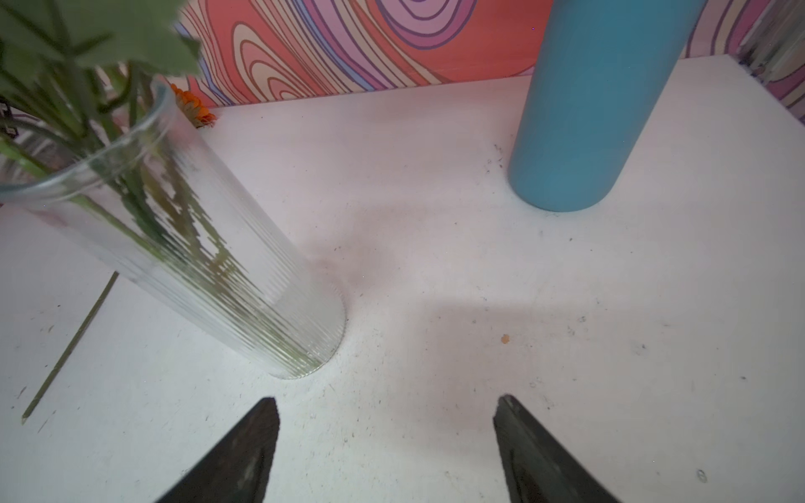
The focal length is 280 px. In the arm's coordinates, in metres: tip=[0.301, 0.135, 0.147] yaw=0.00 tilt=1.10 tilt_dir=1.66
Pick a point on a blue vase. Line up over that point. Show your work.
Blue vase: pixel (588, 109)
Spot straight below the gripper: (417, 442)
Offset right in the picture ≈ 0.147 m
Offset up in the picture ≈ 0.181 m
Picture right, in the arm's axes = (cos(yaw), sin(yaw)) = (cos(0.00), sin(0.00)) = (1.000, 0.000)
Picture up, in the arm's axes = (-sin(yaw), cos(yaw)) = (0.000, 1.000)
Move = offset right × picture right + offset up × picture up = 0.147 × (1.000, 0.000) + 0.181 × (0.000, 1.000) = (0.147, 0.181) m
New position = tip + move = (0.301, 0.135) + (0.147, 0.181) = (0.448, 0.316) m
Distance to move = √(0.147² + 0.181²) = 0.233 m
Lined up to begin with (within 0.02 m)? 0.233 ≥ 0.02, so no
